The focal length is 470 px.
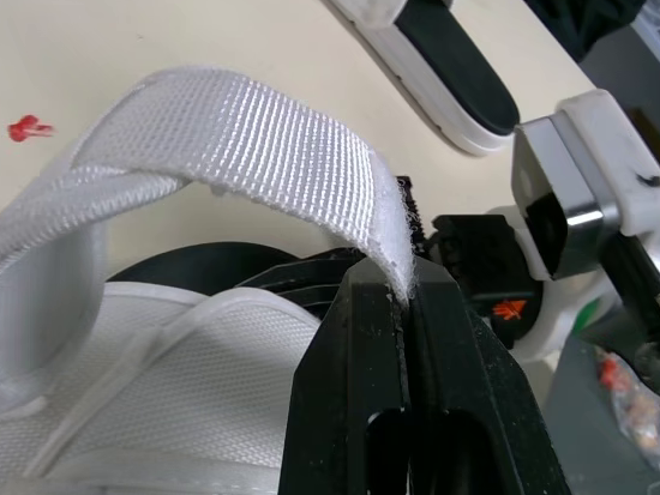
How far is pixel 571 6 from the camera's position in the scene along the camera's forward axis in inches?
30.05

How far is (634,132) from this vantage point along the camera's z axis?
0.424ft

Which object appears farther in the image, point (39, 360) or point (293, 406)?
point (39, 360)

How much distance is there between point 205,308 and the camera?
0.139 m

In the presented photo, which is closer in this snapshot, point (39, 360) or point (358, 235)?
point (358, 235)

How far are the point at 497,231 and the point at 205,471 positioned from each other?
130 millimetres

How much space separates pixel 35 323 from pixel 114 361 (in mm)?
36

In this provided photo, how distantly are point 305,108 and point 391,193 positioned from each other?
2.1 centimetres

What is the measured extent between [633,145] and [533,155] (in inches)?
1.04

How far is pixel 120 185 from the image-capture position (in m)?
0.066

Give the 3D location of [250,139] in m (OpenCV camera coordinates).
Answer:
(-0.012, -0.016, 0.070)

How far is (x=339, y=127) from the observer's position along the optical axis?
0.082m

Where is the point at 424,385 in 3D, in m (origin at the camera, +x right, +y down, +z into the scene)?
(0.012, 0.018, 0.062)

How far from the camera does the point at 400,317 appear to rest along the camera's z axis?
73 mm

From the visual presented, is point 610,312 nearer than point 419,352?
No

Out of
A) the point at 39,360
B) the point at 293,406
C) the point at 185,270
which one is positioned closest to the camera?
the point at 293,406

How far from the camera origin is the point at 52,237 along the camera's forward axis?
6.9 cm

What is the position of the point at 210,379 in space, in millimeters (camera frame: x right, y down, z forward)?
(-31, 34, 126)

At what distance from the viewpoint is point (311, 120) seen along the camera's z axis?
79 millimetres

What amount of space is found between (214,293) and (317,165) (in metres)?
0.111

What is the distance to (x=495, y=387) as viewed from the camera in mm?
62

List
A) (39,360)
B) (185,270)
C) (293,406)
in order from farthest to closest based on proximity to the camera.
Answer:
1. (185,270)
2. (39,360)
3. (293,406)

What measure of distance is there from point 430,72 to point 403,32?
0.032m
